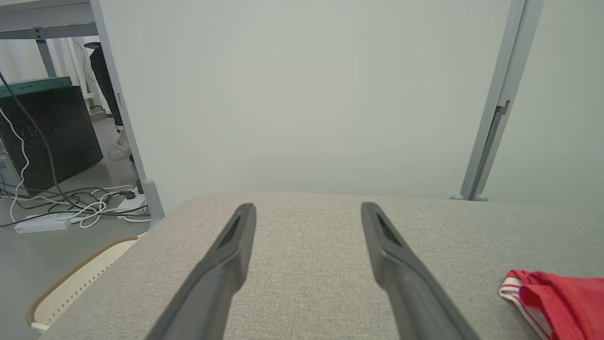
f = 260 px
Q: Which is closer: point (271, 312), point (316, 25)? Format: JSON
A: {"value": "point (271, 312)"}
Q: Could you check which is nearer to the camera, point (244, 36) or point (343, 296)? Format: JSON
A: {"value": "point (343, 296)"}
Q: What distance is point (411, 160) from the camera at, in cm? Format: JSON
A: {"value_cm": 72.0}
Q: How far apart are point (40, 230) and point (271, 312) in real space, point to point, in cm? Format: JSON
A: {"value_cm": 146.9}
Q: Work out how far point (244, 36) is from point (316, 25). Use cm. Format: JSON
A: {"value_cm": 17.4}
